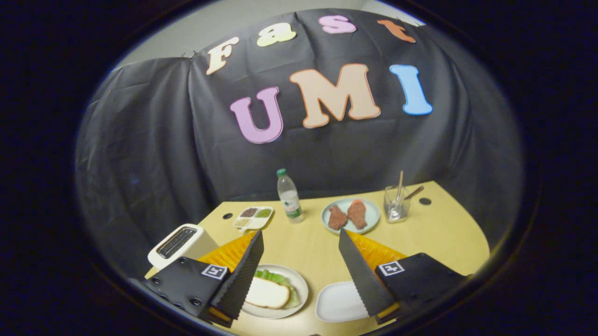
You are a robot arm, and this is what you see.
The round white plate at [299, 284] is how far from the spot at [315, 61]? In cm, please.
91.5 centimeters.

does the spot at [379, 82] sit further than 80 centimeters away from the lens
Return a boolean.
False

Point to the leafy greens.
[275, 278]

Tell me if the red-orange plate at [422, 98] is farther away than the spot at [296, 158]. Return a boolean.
Not in the image.

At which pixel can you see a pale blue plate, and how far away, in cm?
[371, 215], 47.5 centimeters

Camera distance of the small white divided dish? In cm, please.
59.4 centimeters.

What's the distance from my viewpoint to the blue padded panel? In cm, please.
Blue padded panel not visible.

